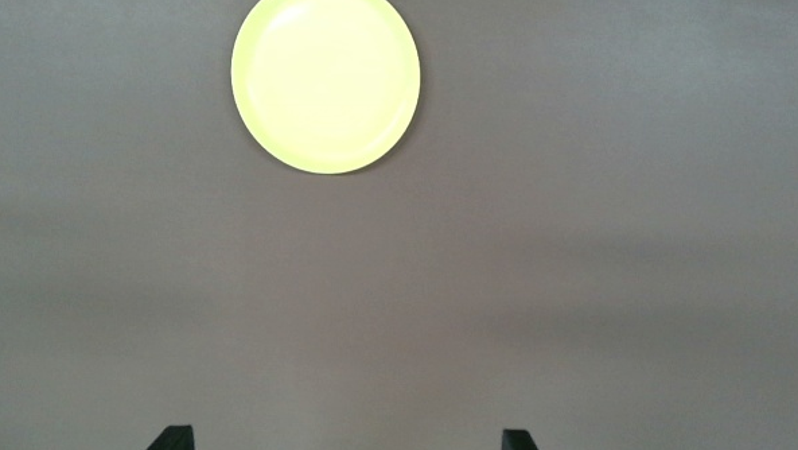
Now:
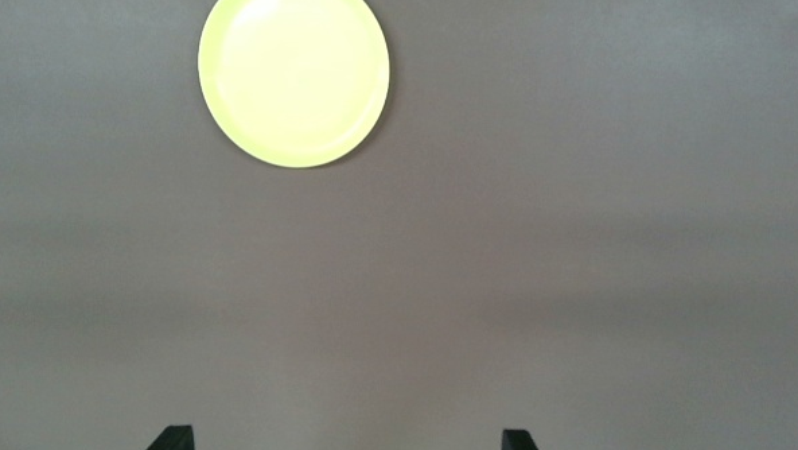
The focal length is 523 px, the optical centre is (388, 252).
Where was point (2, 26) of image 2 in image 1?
[36, 18]
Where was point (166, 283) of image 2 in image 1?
[182, 281]
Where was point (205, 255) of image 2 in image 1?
[223, 255]
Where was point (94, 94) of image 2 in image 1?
[124, 90]
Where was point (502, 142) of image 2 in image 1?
[525, 159]
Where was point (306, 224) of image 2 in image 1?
[326, 229]
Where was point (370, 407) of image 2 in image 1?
[378, 414]
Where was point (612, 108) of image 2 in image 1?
[634, 132]
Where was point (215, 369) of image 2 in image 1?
[226, 370]
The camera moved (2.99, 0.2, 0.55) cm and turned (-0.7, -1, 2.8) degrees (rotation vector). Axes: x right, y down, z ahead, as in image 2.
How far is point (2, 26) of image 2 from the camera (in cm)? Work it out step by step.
In image 1: (36, 18)
Lens distortion: small
With the camera's turn undone = (36, 18) rotated by (0.7, 1, -2.8) degrees = (36, 30)
Parallax in x = 36 − 2 = 34 px
Pixels from centre = 36 − 388 = -352 px
Depth = (focal length × move right − pixels from centre × move ahead) ÷ parallax = (523 × 2.99 − (-352) × 0.55) ÷ 34 = (1563.77 − (-193.6)) ÷ 34 = 1757.37 ÷ 34 = 51.7 cm
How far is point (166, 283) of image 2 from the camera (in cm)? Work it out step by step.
In image 1: (182, 281)
Lens distortion: small
With the camera's turn undone = (182, 281) rotated by (0.7, 1, -2.8) degrees = (194, 284)
Parallax in x = 194 − 166 = 28 px
Pixels from centre = 194 − 388 = -194 px
Depth = (focal length × move right − pixels from centre × move ahead) ÷ parallax = (523 × 2.99 − (-194) × 0.55) ÷ 28 = (1563.77 − (-106.7)) ÷ 28 = 1670.47 ÷ 28 = 59.7 cm
